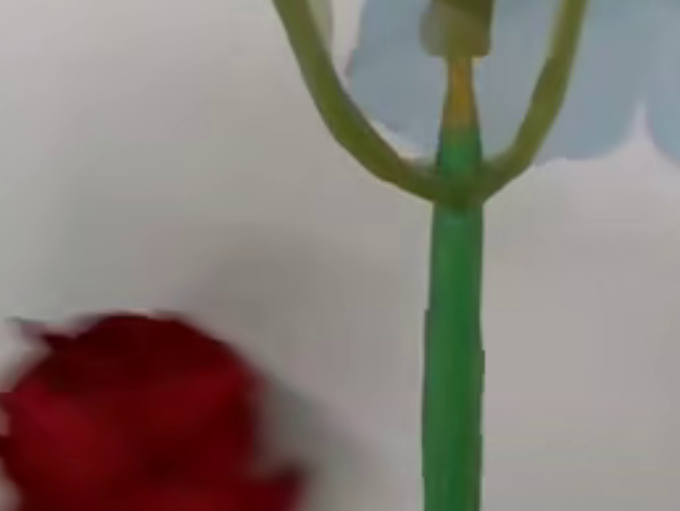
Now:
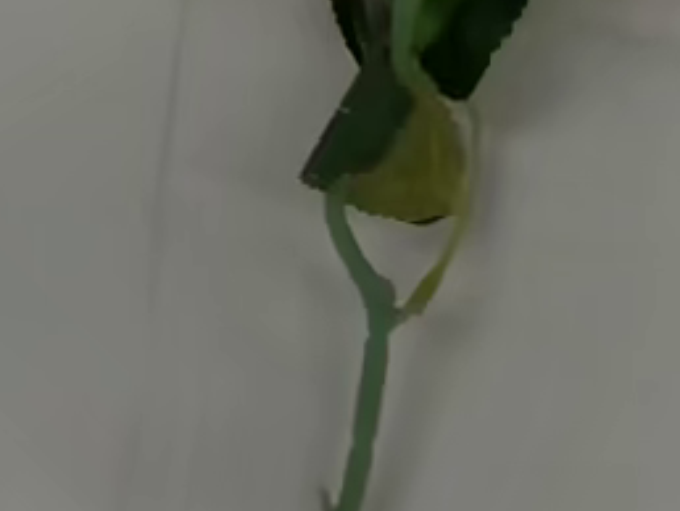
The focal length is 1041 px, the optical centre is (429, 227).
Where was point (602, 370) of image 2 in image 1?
out of view
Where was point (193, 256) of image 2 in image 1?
out of view
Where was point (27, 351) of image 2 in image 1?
out of view
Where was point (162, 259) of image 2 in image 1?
out of view
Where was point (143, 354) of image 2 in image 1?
out of view
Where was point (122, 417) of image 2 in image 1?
out of view
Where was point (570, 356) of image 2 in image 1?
out of view
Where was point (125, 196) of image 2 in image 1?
out of view
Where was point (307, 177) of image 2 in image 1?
out of view
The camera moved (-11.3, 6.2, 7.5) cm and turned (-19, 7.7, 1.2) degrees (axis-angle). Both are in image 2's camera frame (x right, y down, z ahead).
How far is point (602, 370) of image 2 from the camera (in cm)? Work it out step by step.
Match in image 1: out of view, so can't triangulate
Estimated depth ≈ 23.1 cm
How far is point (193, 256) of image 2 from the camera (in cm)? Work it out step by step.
Match in image 1: out of view, so can't triangulate
Estimated depth ≈ 25.1 cm
